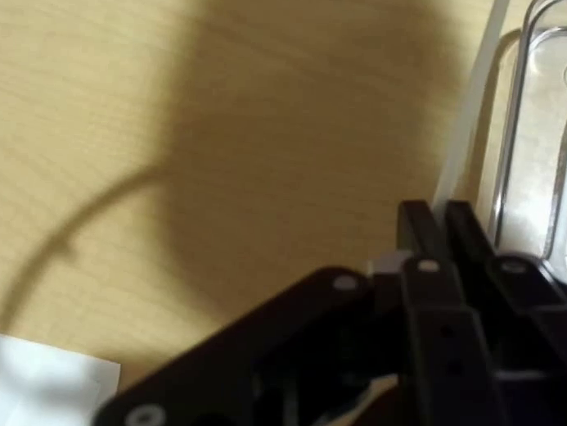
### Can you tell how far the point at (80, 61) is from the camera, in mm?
385 millimeters

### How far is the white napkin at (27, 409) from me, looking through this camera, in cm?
35.9 centimeters

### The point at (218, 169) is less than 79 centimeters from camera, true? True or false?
true

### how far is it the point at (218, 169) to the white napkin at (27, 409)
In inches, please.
6.8 inches

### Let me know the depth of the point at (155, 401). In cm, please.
9.2 centimeters

